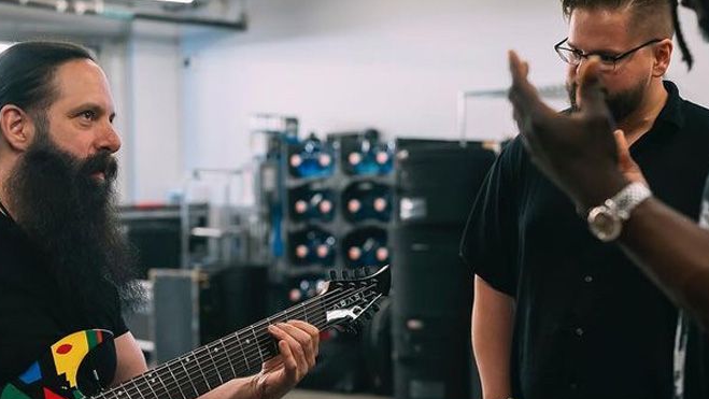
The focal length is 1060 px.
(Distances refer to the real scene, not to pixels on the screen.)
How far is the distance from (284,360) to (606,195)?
1402 millimetres

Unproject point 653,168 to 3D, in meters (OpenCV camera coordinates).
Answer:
(0.57, -0.06, 2.02)

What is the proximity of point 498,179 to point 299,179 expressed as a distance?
8.24 m

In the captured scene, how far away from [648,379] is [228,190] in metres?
10.5

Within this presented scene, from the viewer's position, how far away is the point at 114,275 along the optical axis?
8.16 feet

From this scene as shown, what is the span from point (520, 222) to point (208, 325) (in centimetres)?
755

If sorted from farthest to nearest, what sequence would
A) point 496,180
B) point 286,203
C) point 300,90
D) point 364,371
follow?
point 300,90, point 286,203, point 364,371, point 496,180

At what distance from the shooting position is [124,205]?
494 inches

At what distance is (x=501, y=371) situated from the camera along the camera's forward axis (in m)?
2.16

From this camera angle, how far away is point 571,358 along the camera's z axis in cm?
198

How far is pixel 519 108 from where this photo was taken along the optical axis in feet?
3.68

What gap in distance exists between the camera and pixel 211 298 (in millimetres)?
9432

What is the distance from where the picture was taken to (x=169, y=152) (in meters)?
14.3

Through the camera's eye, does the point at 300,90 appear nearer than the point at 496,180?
No

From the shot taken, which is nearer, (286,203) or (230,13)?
(286,203)

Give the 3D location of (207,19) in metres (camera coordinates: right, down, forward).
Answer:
(-1.83, -2.22, 13.17)

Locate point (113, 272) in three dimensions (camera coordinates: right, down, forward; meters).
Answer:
(-0.56, 0.17, 2.47)

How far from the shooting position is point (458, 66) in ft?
35.3

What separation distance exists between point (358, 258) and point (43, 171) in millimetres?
7567

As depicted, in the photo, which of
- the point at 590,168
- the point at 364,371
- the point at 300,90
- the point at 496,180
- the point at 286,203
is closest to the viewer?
the point at 590,168

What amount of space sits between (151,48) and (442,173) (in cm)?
783

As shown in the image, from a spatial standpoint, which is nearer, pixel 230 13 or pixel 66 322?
pixel 66 322

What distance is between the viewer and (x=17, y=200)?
2339 mm
